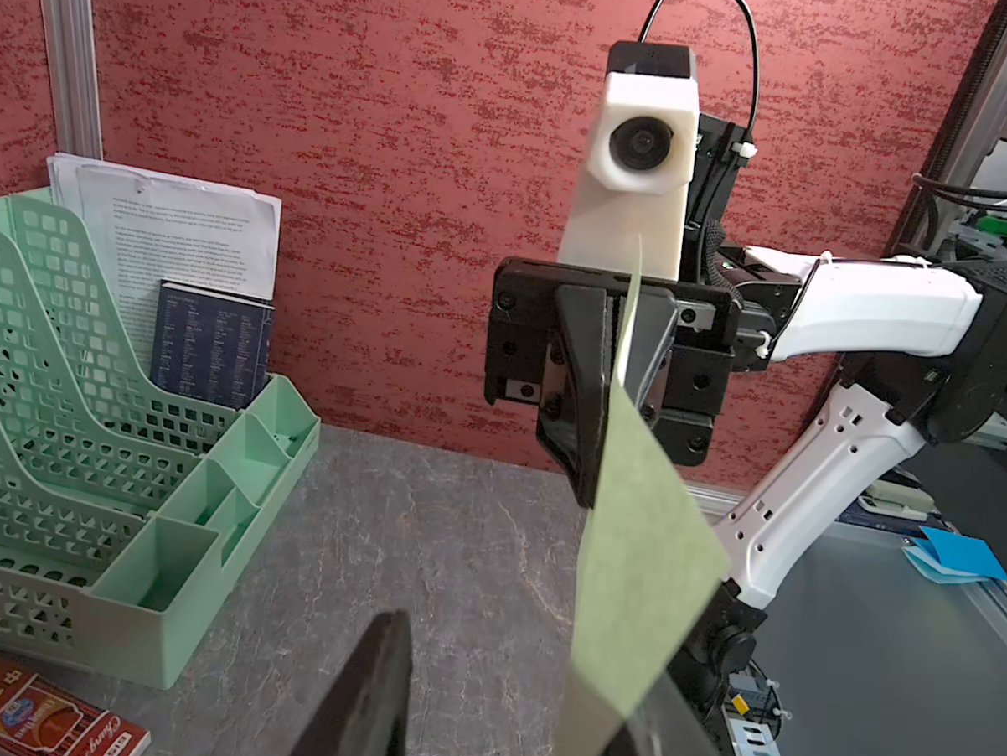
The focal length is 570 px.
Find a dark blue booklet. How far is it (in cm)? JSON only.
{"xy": [212, 330], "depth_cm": 67.6}
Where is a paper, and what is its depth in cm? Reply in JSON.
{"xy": [183, 229], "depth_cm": 66.3}
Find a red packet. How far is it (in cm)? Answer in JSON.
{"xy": [72, 743], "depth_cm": 41.6}
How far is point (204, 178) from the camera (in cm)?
71.0
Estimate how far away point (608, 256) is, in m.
0.219
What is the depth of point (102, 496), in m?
0.614
